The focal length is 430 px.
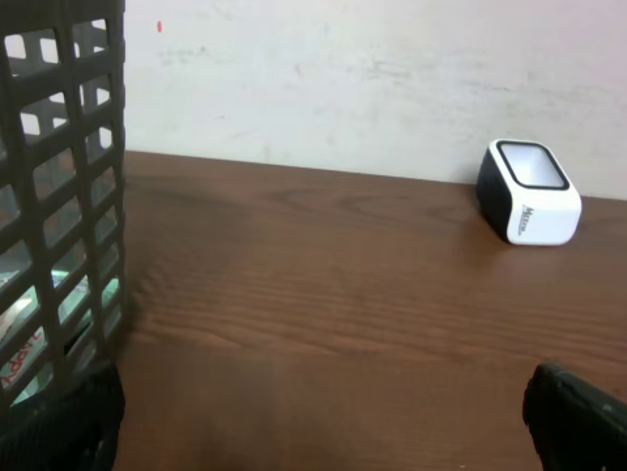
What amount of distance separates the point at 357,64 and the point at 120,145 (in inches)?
15.01

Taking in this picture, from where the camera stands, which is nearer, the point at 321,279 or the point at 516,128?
the point at 321,279

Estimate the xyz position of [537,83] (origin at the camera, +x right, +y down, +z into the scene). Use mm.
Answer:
(289, -196, 539)

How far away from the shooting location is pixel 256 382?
0.297m

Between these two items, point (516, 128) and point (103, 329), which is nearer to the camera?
point (103, 329)

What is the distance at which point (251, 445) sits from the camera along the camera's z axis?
257 millimetres

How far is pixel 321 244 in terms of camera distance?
449 mm

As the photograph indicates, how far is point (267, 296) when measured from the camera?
0.374 m

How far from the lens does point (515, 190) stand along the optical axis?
45.6 centimetres

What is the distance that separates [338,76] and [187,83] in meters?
0.198

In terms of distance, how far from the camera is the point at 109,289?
0.274 m

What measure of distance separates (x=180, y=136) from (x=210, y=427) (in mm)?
436

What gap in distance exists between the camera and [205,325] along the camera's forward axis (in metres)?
0.339

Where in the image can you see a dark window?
(530, 164)

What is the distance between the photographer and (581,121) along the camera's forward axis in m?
0.563

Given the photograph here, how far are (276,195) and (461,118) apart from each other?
0.887ft

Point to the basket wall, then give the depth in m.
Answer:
(18,196), 0.153 m

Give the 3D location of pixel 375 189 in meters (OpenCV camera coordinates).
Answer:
(0.084, -0.063, 0.572)

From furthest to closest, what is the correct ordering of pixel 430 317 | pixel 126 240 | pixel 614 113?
pixel 614 113 → pixel 126 240 → pixel 430 317
